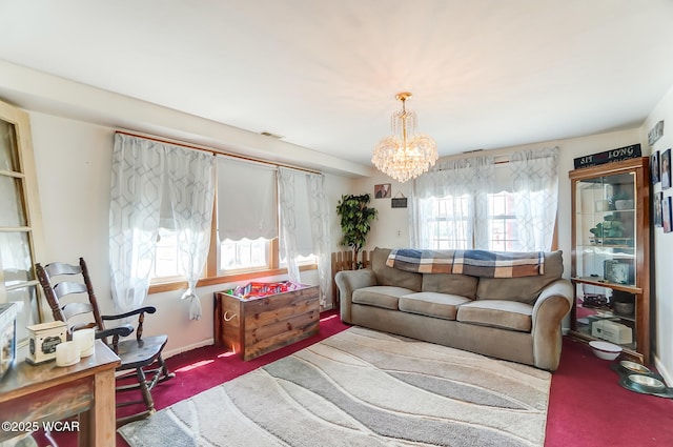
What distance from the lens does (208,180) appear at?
127 inches

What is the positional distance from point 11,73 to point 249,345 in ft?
8.69

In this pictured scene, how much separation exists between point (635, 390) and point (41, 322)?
4257 mm

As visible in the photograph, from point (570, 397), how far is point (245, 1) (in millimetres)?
3227

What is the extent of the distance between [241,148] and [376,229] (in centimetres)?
265

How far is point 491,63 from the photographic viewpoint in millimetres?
1899

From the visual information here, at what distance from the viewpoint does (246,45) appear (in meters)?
1.71

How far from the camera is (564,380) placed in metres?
2.46

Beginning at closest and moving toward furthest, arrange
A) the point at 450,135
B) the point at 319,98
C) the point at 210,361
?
the point at 319,98
the point at 210,361
the point at 450,135

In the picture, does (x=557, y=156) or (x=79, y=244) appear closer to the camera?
(x=79, y=244)

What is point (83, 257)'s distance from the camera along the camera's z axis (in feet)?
8.23

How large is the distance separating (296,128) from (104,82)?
1591 millimetres

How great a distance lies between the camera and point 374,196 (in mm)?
5102

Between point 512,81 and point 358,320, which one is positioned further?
point 358,320

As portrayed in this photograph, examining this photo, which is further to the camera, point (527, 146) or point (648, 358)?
point (527, 146)

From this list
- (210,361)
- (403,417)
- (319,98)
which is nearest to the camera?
(403,417)

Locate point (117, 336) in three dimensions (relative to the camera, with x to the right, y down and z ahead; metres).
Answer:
(-1.50, 0.77, 2.06)

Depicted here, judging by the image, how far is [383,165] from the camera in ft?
8.39

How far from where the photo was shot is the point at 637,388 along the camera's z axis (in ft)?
7.41

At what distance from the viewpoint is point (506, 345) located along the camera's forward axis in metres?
2.79

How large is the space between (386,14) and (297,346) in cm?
301

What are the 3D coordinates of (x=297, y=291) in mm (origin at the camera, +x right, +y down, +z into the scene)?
(-449, 779, 3430)

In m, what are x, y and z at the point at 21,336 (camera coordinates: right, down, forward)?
(-1.93, 0.69, 1.85)
